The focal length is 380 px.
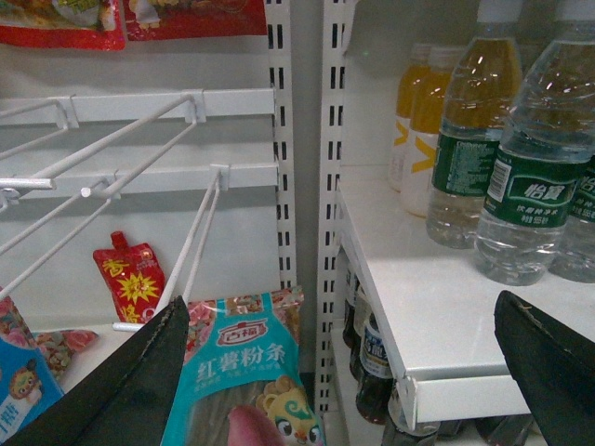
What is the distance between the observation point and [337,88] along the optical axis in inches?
19.39

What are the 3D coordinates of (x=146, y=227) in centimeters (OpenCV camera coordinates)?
(-23.7, -0.5, 55.4)

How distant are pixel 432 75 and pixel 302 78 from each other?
0.18m

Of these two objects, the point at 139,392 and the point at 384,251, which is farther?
the point at 384,251

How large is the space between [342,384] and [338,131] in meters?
0.39

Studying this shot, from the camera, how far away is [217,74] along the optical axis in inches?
18.08

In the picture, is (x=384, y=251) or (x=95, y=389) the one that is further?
(x=384, y=251)

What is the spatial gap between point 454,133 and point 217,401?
413 mm

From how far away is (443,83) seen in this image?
0.38 metres

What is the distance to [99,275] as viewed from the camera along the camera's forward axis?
58.9 cm

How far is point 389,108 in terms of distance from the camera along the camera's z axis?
0.51 metres

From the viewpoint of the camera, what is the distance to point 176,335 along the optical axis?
9.0 cm

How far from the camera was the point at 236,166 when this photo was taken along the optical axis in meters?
0.50

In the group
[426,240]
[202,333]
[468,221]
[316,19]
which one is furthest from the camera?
[202,333]

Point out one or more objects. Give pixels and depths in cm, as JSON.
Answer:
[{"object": "teal snack pack", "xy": [246, 373], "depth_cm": 49.0}]

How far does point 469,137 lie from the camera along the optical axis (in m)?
0.33

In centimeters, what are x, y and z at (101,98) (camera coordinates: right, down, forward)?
(-24.1, -15.6, 43.8)

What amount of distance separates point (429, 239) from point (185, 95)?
0.32m
